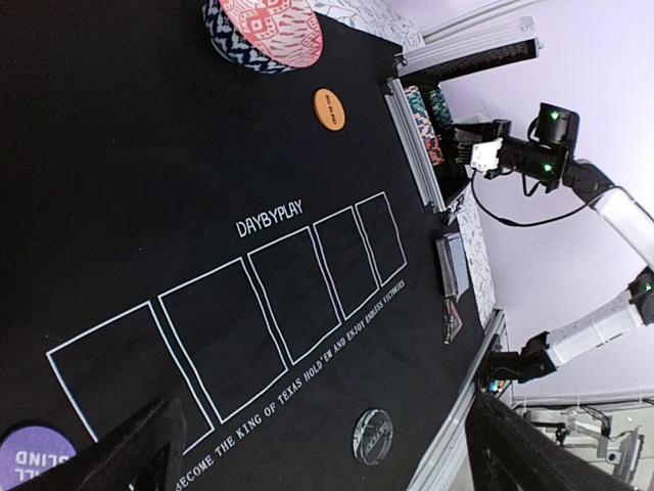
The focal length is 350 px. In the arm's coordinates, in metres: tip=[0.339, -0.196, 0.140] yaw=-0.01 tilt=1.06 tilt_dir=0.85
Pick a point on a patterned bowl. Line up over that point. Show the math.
Patterned bowl: at (269, 36)
Spot straight below the gripper: (153, 371)
Error right in the picture: about 0.055 m
Error up in the picture: about 0.286 m
Picture right, in the arm's axes = (cos(yaw), sin(yaw)) = (cos(-0.01), sin(-0.01)) = (1.000, -0.010)
Picture up, in the arm's axes = (-sin(yaw), cos(yaw)) = (0.010, 1.000)
Move = error right * picture right + error up * picture up = 0.055 * (1.000, -0.010) + 0.286 * (0.010, 1.000) = (0.058, 0.285) m
Target = tip + move = (0.339, -0.196) + (0.058, 0.285) = (0.397, 0.089) m
Length of the move = sqrt(0.058^2 + 0.285^2) = 0.291 m
Already lined up (within 0.02 m)? 0.291 >= 0.02, so no
